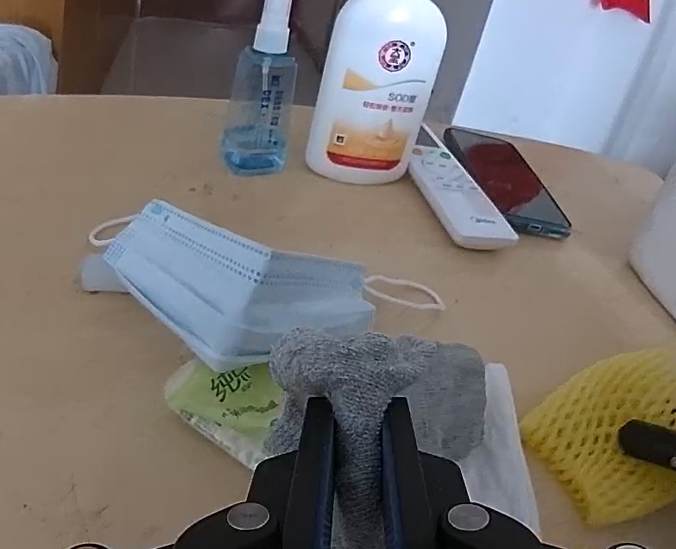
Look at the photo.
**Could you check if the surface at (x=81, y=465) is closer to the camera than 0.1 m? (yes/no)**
no

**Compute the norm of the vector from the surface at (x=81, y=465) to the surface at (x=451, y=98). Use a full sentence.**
The surface at (x=81, y=465) and the surface at (x=451, y=98) are 1.74 m apart.

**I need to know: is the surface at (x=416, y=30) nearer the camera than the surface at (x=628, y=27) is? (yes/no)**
yes

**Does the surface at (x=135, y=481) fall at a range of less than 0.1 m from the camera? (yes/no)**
no

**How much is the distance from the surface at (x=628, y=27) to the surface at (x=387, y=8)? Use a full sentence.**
The actual distance between the surface at (x=628, y=27) and the surface at (x=387, y=8) is close to 1.80 m.

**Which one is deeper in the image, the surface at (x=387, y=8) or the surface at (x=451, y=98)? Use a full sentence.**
For the surface at (x=451, y=98) versus the surface at (x=387, y=8), the deeper object is the surface at (x=451, y=98).

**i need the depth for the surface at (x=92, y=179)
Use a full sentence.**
The range from the camera to the surface at (x=92, y=179) is 0.33 m.

